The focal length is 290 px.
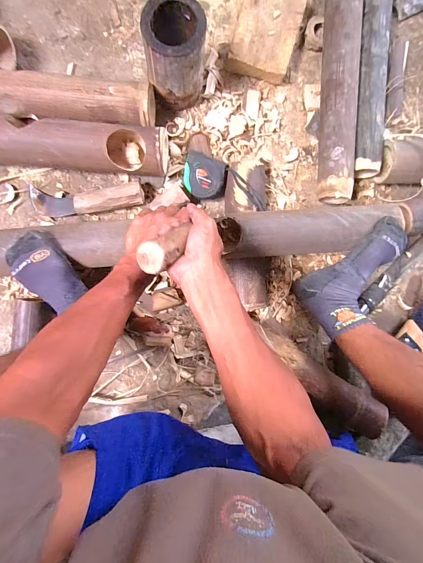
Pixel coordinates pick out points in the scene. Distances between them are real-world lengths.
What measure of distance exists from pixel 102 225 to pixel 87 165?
0.366ft

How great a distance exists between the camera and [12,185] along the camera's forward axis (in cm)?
56.2

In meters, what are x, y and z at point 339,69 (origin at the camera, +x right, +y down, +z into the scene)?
(0.225, -0.372, 0.502)

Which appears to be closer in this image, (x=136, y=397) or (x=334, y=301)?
(x=334, y=301)

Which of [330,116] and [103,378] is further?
[103,378]

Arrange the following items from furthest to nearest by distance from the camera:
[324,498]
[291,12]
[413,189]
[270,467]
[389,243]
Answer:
[413,189]
[291,12]
[389,243]
[270,467]
[324,498]

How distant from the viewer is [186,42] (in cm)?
44.3

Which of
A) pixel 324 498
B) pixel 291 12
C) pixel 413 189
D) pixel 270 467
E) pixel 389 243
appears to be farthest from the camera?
pixel 413 189

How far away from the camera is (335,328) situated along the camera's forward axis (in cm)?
50.3

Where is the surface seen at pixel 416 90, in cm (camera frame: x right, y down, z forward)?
(43.2, -40.1, 59.6)

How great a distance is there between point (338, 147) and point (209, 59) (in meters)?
0.301

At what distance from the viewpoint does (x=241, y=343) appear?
0.340 m

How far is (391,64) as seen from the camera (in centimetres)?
57.0

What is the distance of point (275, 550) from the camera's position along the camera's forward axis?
180 mm

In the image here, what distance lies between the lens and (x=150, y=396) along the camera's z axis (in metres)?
0.629

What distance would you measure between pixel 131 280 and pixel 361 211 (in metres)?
0.405

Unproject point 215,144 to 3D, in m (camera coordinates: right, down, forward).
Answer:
(0.008, -0.271, 0.572)

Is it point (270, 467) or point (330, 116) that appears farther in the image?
point (330, 116)

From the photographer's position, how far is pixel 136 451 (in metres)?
0.404

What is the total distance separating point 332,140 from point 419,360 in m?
0.389

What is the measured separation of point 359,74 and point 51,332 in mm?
655

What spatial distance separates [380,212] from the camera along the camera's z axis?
0.496m

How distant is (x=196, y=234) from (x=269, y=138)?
33.6 cm
